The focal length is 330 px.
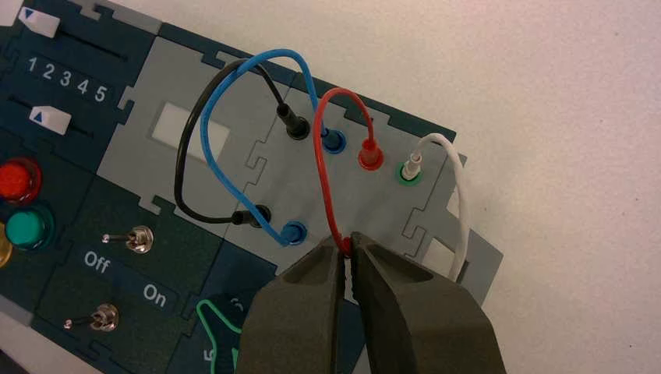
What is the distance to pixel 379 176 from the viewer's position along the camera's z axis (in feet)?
0.61

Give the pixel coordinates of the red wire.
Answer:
(321, 167)

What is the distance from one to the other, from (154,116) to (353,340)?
0.599 ft

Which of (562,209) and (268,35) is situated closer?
(562,209)

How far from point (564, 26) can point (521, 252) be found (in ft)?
0.59

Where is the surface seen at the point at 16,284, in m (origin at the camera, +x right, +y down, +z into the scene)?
(-0.205, 0.064, 0.218)

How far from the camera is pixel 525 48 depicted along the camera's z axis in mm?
261

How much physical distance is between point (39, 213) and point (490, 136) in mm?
325

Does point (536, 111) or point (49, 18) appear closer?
point (49, 18)

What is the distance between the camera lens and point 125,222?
209 millimetres

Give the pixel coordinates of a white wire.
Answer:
(461,202)

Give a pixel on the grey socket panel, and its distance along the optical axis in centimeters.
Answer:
[366,206], 18.6 centimeters

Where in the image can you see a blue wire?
(225, 83)

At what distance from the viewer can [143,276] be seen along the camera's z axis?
20.5cm

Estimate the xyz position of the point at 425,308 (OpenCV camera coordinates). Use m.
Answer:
(0.019, 0.023, 0.062)

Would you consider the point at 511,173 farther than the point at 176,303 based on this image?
Yes

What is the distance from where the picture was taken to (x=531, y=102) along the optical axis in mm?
258

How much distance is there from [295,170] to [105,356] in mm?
167

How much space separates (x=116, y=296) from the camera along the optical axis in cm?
20.7

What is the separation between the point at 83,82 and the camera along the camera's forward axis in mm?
220

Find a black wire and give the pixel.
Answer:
(183, 156)

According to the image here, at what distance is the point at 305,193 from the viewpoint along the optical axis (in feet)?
0.63
